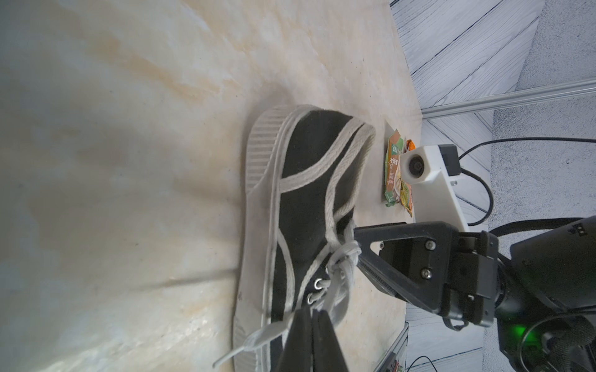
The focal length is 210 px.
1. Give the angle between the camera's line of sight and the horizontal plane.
39°
